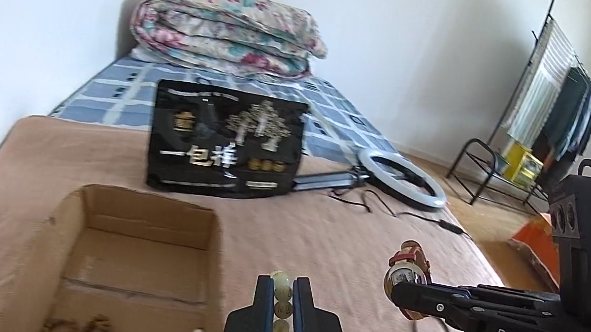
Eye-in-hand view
Would you mind estimating how wide the black snack bag at x=215, y=141 is?
A. 0.155 metres
B. 0.098 metres
A
Which is further off, the cardboard box at x=127, y=256 or the black snack bag at x=215, y=141?
A. the black snack bag
B. the cardboard box
A
